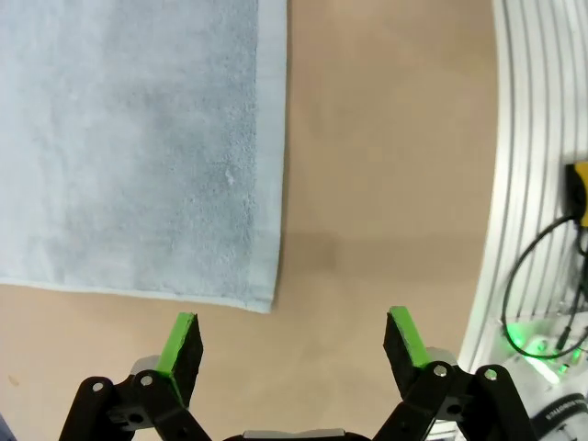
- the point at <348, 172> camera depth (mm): 211
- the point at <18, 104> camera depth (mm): 202
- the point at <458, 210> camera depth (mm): 214
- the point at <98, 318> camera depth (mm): 248
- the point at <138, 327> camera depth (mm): 248
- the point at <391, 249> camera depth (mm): 223
